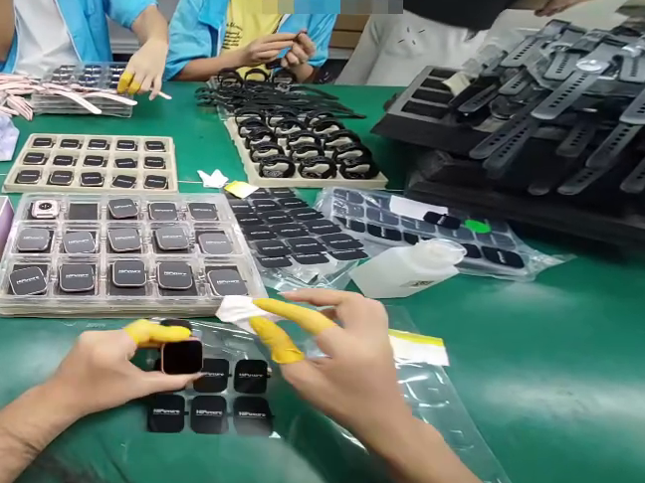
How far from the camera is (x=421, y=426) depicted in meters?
0.310

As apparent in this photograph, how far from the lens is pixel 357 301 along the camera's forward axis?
31.8cm

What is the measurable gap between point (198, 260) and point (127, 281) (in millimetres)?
93

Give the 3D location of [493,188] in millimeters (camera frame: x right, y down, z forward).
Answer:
(208, -97, 698)

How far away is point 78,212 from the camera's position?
1.169ft

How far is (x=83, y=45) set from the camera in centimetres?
71.8

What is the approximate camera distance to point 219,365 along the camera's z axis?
0.314 meters

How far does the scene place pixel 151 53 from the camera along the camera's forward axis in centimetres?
62.2

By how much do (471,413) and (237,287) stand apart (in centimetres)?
27.2

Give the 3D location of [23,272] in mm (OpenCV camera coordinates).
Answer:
(-281, 43, 248)

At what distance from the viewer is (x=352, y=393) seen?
286mm

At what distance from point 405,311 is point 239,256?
225 millimetres

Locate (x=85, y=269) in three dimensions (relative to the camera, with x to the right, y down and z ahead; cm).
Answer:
(-22.4, 3.9, 28.9)

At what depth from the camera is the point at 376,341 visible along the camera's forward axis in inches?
11.95

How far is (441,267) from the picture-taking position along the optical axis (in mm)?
484

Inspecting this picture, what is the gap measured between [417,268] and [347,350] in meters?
0.210
